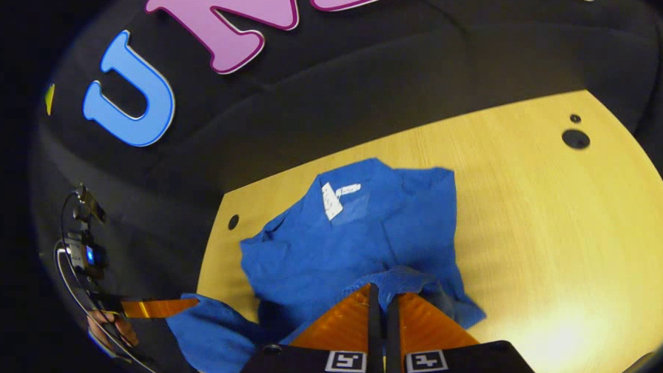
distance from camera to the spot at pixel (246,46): 275 mm
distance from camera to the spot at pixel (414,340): 73 mm
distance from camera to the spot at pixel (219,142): 507 mm
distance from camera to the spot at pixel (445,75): 315 mm
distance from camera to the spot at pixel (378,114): 424 mm
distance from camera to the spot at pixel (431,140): 419 mm
